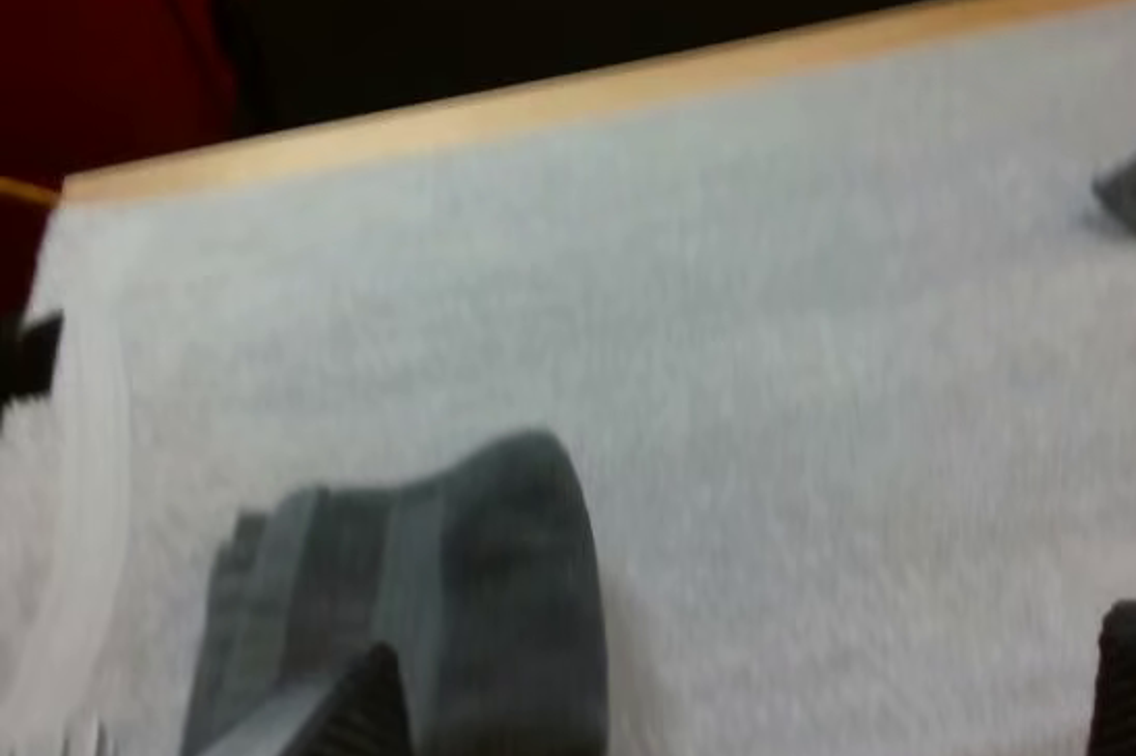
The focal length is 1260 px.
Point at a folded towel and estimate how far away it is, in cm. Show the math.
Location: (417, 647)
Edge pixels: (196, 673), (601, 620)
Apparent size = √((601 - 196)² + (673 - 620)²) = 408 px
True size ≈ 14.7 cm
Depth = focal length · true size / apparent size = 1260 · 14.7 / 408 = 45.4 cm
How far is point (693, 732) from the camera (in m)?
0.448
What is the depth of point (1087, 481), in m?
0.515
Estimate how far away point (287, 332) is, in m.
0.640
